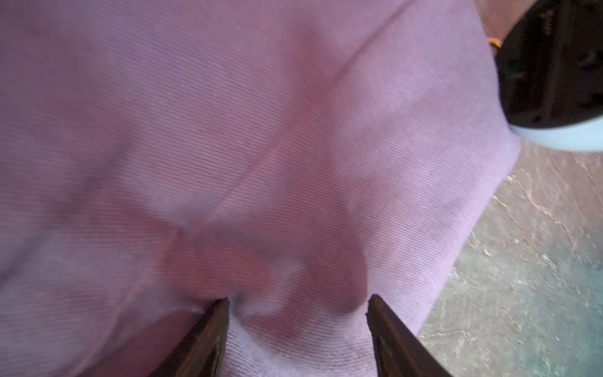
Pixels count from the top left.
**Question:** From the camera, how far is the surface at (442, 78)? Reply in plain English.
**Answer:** The surface at (442, 78) is at a depth of 117 mm.

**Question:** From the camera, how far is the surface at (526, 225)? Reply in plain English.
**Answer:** The surface at (526, 225) is at a depth of 196 mm.

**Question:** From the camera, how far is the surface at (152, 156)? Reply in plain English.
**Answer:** The surface at (152, 156) is at a depth of 89 mm.

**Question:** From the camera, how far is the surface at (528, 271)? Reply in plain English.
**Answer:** The surface at (528, 271) is at a depth of 201 mm.

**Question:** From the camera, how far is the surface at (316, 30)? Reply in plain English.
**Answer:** The surface at (316, 30) is at a depth of 103 mm.

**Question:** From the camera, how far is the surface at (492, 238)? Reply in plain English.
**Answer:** The surface at (492, 238) is at a depth of 178 mm.

